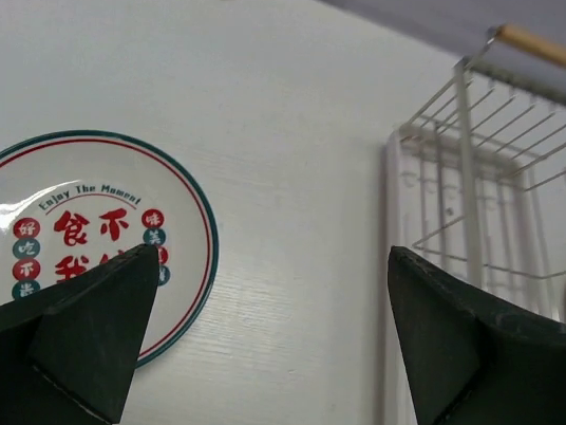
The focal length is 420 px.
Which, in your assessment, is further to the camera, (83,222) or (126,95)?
(126,95)

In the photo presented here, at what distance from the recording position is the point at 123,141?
361mm

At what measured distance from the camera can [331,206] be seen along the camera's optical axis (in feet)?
1.418

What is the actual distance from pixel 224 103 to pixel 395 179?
19.8cm

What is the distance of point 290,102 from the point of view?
1.531 ft

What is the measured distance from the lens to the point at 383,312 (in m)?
0.403

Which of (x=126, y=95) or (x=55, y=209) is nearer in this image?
(x=55, y=209)

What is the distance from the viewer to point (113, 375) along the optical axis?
0.114 meters

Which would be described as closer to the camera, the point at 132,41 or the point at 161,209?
the point at 161,209

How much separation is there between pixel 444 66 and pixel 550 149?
196 mm

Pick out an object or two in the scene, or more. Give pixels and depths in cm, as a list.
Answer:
- white plate [82, 215]: 34.1 cm

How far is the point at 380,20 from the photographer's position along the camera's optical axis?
0.574 meters

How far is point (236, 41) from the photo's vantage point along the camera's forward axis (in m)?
0.474

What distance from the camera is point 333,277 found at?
1.321ft

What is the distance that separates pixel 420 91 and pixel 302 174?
228 millimetres

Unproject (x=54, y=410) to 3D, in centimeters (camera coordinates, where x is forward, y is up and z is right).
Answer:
(8.5, -4.1, -4.7)

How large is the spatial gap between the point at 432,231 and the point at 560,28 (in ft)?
1.219

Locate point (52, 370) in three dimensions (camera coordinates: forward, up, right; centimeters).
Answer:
(8.5, -3.2, -4.7)
